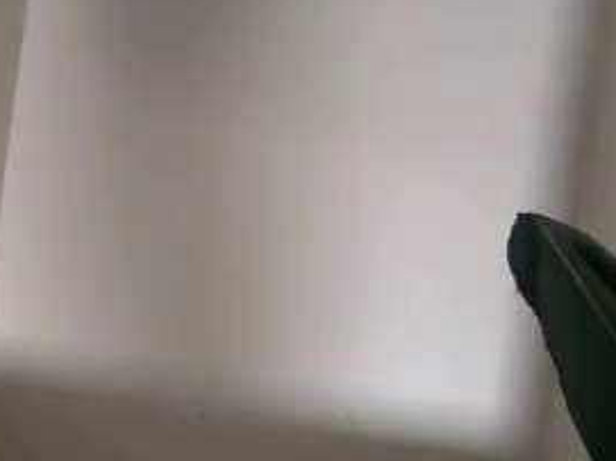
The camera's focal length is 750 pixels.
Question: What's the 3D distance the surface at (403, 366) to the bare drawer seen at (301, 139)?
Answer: around 0.143 metres

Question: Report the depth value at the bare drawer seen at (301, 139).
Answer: around 0.438 metres

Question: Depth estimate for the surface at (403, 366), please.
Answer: around 0.438 metres

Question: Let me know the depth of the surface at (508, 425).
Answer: around 0.441 metres

